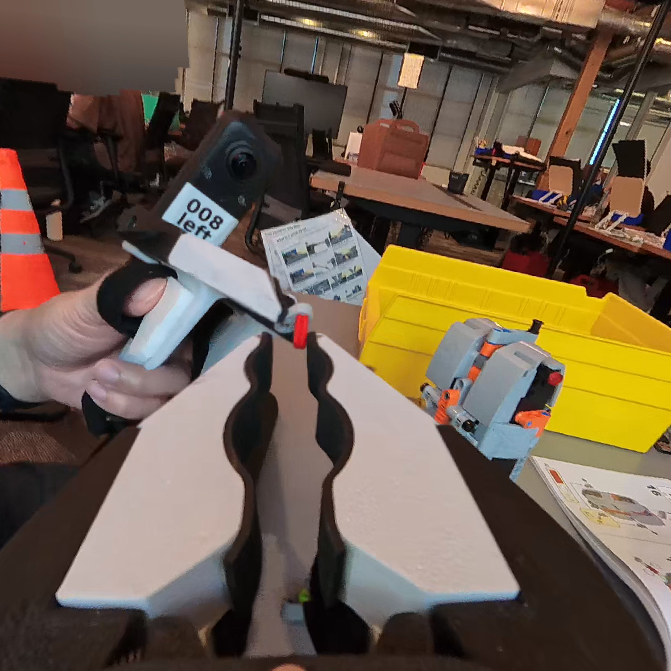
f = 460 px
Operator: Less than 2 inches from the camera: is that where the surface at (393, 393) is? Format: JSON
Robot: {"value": false}
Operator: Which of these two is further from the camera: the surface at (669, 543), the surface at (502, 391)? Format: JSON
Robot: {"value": "surface at (669, 543)"}
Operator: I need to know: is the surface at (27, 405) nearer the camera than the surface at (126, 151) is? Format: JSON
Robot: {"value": true}
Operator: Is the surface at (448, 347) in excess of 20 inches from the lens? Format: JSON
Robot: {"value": false}
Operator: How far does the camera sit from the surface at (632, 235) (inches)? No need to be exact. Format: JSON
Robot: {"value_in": 129}
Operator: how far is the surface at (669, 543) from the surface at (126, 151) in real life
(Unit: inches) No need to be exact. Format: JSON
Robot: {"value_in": 141}
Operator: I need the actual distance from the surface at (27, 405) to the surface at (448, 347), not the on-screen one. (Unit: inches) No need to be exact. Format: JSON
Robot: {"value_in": 11}
